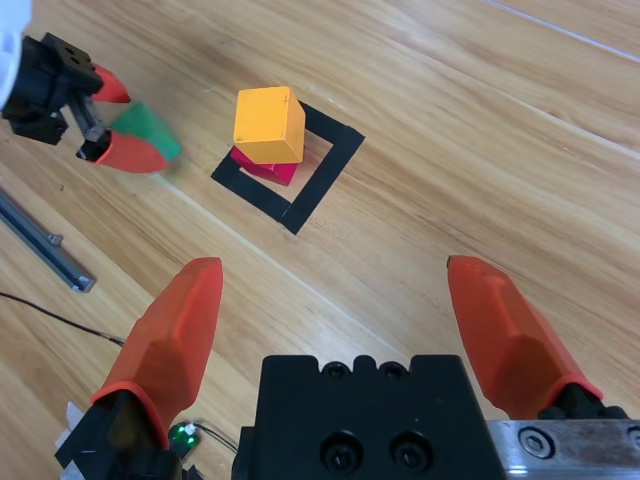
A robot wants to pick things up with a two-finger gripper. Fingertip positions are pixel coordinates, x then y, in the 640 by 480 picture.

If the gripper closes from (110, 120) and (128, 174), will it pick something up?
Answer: Yes

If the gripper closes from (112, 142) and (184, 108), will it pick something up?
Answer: Yes

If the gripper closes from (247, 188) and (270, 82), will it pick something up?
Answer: Yes

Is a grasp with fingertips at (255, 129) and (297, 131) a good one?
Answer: No

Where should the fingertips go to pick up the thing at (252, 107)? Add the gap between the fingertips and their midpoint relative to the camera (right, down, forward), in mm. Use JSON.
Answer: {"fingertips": [[272, 191], [278, 81]], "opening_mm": 89, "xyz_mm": [-34, -86, 296]}

